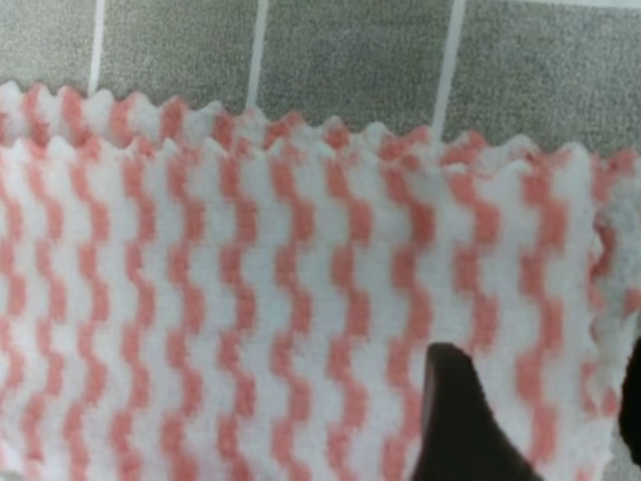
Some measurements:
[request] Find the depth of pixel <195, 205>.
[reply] Roughly 15.9 centimeters.
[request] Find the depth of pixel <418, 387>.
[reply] Roughly 14.5 centimeters.
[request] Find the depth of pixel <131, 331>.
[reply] Roughly 16.8 centimeters.
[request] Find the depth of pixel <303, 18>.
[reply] Roughly 14.8 centimeters.
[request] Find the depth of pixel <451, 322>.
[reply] Roughly 14.2 centimeters.
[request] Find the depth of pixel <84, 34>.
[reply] Roughly 16.7 centimeters.
